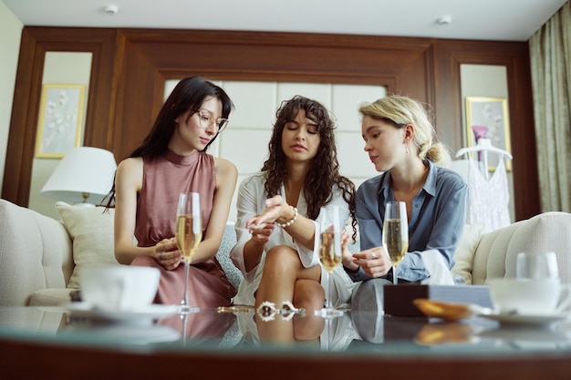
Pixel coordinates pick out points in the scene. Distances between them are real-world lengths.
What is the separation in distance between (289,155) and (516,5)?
247cm

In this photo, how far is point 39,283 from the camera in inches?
80.1

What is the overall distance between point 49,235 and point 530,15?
3398 millimetres

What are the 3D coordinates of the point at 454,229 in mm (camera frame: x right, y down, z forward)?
(546, 126, 1691)

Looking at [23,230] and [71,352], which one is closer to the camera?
[71,352]

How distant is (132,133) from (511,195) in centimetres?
278

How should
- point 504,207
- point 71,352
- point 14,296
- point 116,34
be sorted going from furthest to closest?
1. point 116,34
2. point 504,207
3. point 14,296
4. point 71,352

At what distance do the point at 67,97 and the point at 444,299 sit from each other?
11.8 ft

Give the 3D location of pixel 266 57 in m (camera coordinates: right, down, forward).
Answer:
(-0.14, -0.98, 3.90)

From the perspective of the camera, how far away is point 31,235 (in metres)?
2.00

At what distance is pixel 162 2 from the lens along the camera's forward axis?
3.59 m

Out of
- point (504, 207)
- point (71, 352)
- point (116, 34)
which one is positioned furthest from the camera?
point (116, 34)

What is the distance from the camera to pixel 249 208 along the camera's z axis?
1.99 metres

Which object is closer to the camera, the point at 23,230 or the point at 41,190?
the point at 23,230

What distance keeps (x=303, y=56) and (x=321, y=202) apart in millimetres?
2225

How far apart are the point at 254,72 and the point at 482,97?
5.58 feet

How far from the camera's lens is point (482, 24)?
3.79 meters

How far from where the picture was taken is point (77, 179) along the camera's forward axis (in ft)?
10.5

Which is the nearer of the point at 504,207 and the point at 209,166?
the point at 209,166

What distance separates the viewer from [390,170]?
196cm

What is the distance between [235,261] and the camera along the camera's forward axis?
1.85 m

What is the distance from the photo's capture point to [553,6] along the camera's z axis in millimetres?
3582

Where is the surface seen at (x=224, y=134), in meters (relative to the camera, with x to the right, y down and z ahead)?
(-0.44, -0.40, 3.79)
